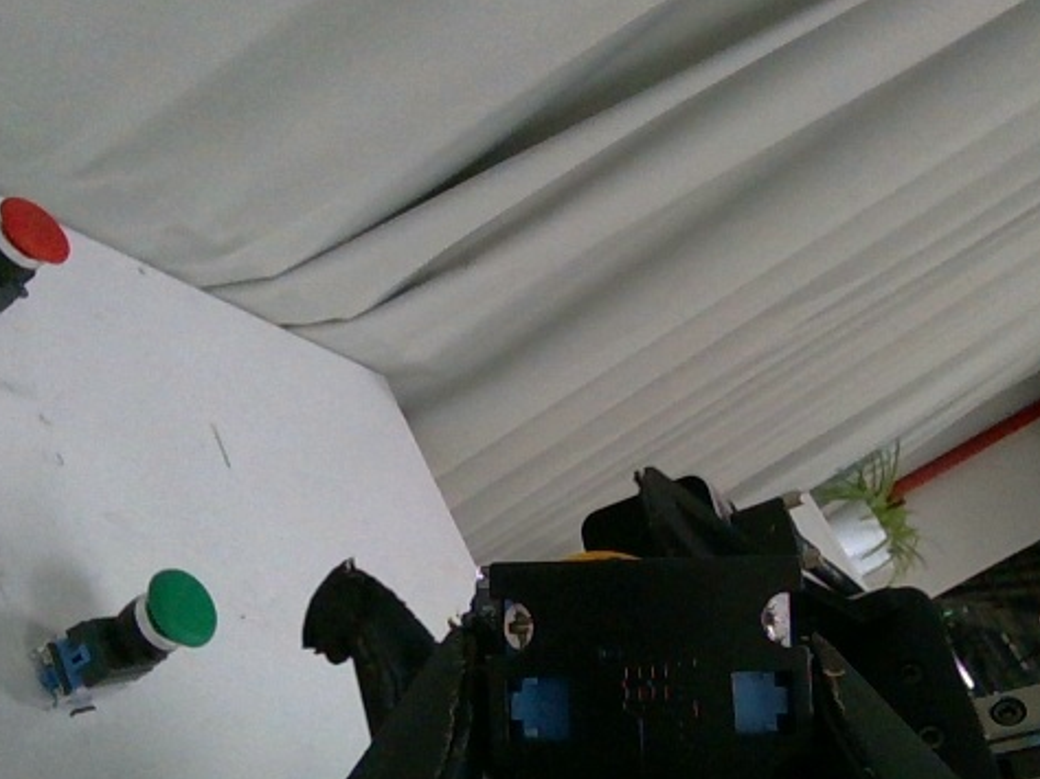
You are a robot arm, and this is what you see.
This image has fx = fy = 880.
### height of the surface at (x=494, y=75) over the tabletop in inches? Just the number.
11.7

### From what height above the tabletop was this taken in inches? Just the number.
12.7

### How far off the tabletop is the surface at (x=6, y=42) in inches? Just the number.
4.1

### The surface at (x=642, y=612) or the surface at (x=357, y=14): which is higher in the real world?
surface at (x=642, y=612)

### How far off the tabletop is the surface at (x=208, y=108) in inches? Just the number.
5.6

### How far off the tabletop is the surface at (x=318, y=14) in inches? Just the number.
9.2

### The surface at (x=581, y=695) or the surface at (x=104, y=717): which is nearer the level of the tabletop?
surface at (x=104, y=717)

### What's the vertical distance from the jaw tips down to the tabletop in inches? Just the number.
11.8

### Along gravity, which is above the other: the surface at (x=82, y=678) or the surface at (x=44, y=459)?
surface at (x=82, y=678)

